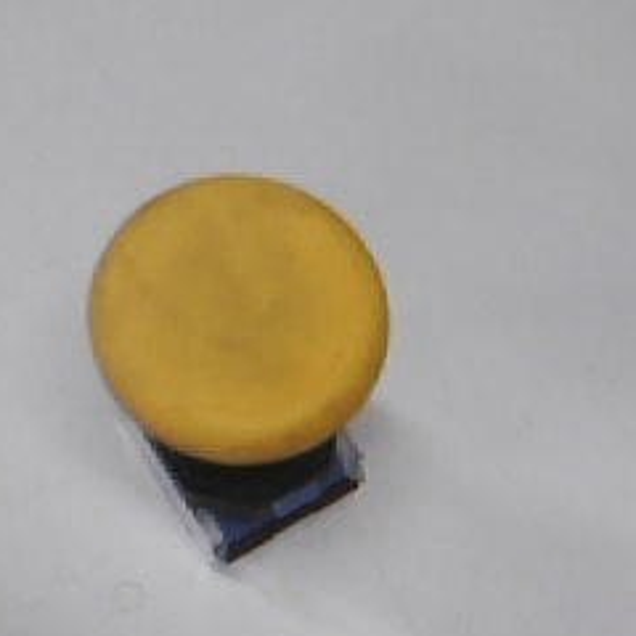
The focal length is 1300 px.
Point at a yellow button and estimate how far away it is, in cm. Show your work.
Pixel: (237, 290)
Endpoints: (91, 319), (388, 319)
Apparent size = 388 - 91 = 297 px
Physical size ≈ 3.7 cm
Distance = focal length * physical size / apparent size = 1300 * 3.7 / 297 = 16.2 cm
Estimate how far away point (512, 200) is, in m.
0.259
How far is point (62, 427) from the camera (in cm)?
23.1
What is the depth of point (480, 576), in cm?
24.0
